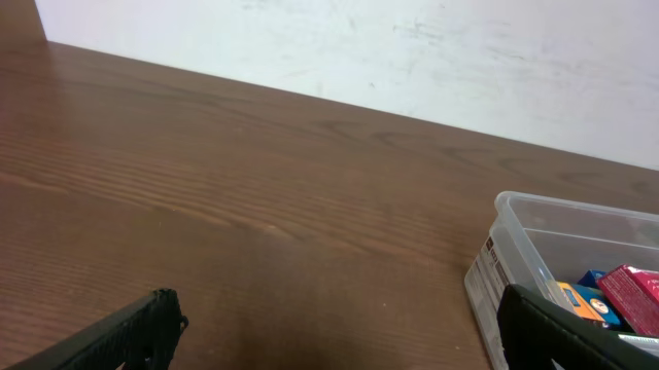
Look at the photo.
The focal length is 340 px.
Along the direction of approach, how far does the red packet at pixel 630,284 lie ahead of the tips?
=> about 13.2 cm
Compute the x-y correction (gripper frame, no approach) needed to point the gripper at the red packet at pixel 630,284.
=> right by 23.6 cm, down by 11.4 cm
